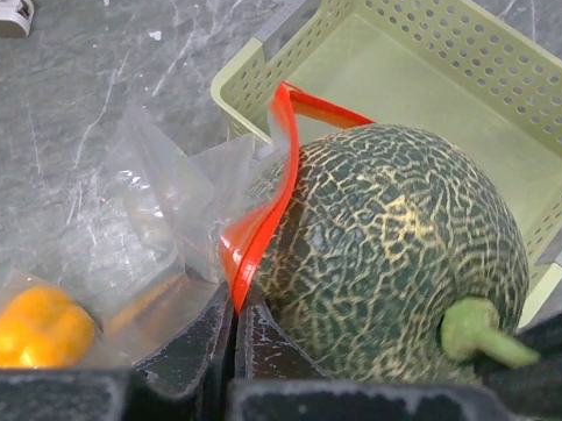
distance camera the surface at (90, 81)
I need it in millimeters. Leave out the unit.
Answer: 452
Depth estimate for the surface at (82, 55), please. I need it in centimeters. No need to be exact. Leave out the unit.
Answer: 46
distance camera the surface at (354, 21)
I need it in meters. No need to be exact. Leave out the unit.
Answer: 0.48
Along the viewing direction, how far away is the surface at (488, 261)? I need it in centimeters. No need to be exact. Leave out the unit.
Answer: 14
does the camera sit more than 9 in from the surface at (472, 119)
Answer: yes
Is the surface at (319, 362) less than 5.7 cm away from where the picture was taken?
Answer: no
